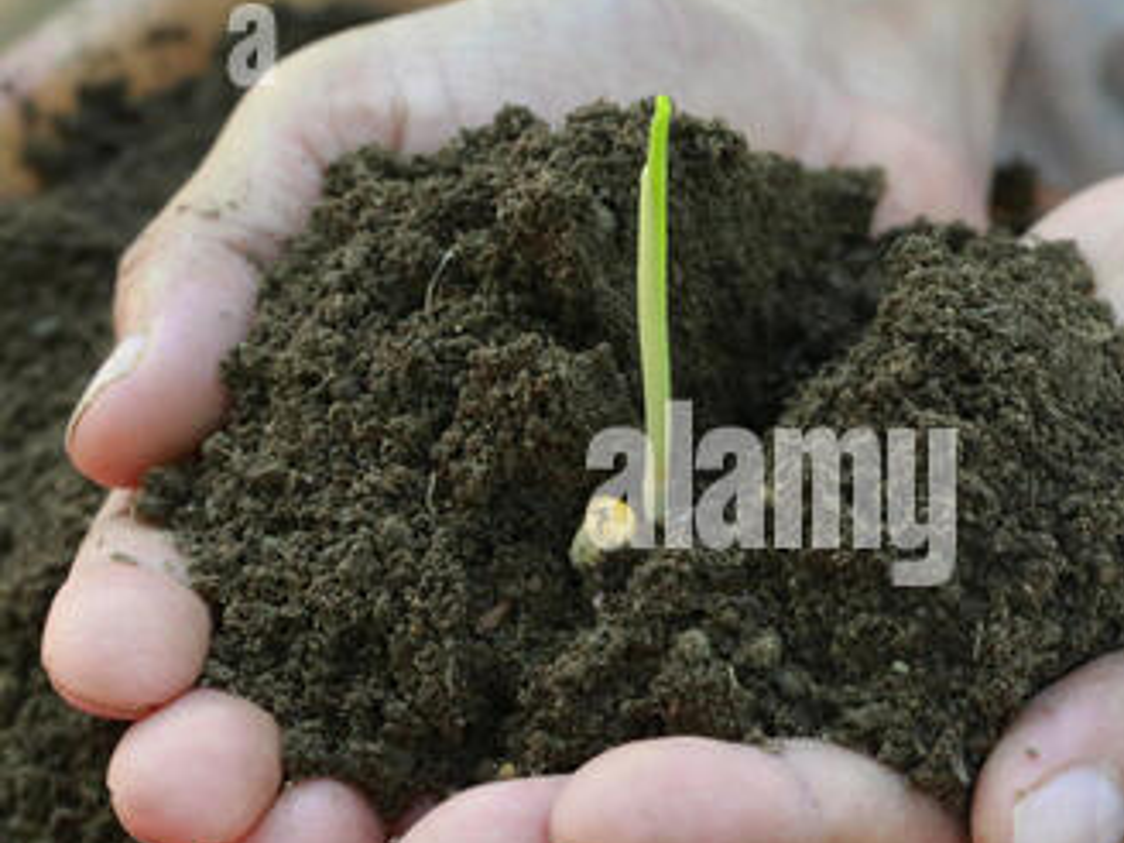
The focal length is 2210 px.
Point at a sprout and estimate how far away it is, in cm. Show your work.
Location: (652, 358)
Edges: (621, 546), (666, 97)
Size in pixels = √((666 − 621)² + (546 − 97)²) = 451 px
Real size ≈ 5.5 cm
Distance = focal length × real size ÷ size in pixels = 2210 × 5.5 ÷ 451 = 27.0 cm
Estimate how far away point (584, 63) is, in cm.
33.3
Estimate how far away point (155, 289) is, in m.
0.295
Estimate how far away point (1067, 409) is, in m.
0.272
